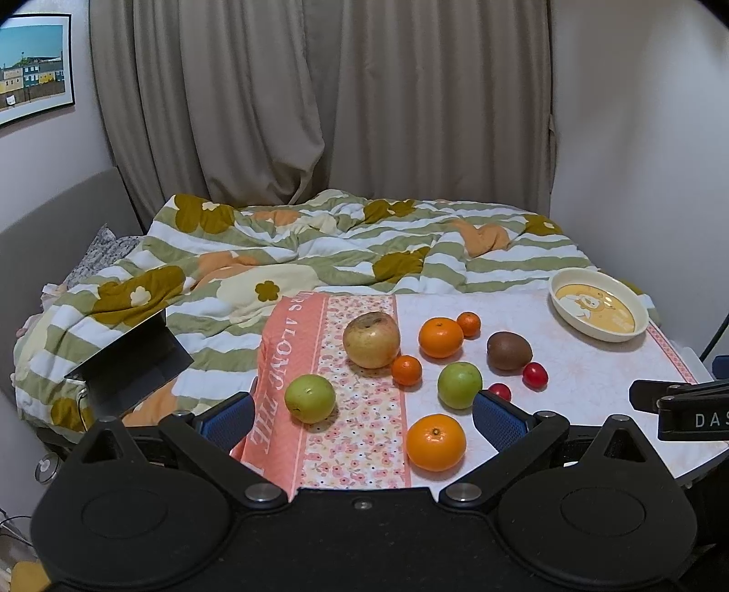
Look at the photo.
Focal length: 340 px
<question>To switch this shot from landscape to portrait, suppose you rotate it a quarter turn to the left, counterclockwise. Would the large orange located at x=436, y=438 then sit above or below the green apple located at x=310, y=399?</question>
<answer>above</answer>
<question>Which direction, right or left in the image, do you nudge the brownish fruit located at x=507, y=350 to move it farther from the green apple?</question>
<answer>right</answer>
